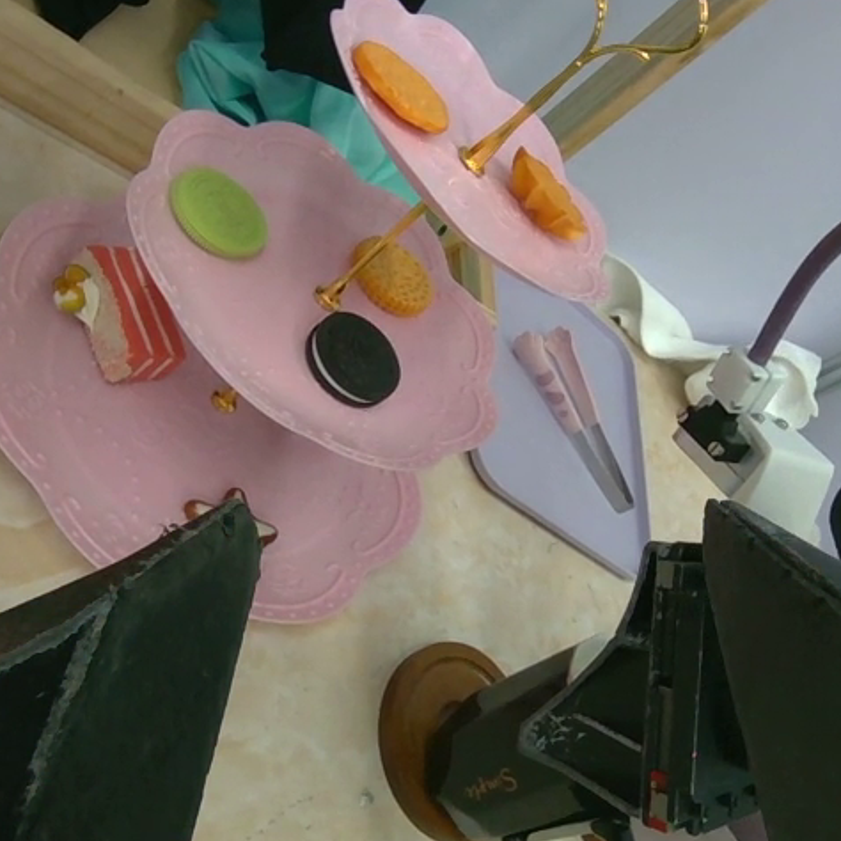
- If rows were numbered upward starting from the bottom edge, which of the green round located at <219, 212> or the black round located at <348, 350> would be in a higher-numbered row?
- the green round
- Asked to hand over the left-hand one of the two as seen in the picture, which would you give, the black round located at <348, 350> or the green round located at <219, 212>?
- the green round
- If the photo were cut along a vertical line running between the green round located at <219, 212> and the black round located at <348, 350>, which piece would hold the black round located at <348, 350>, the right or left one?
- right
- If this image were a map with north pointing down, which of the black round located at <348, 350> or the green round located at <219, 212> would lie further north?
- the black round
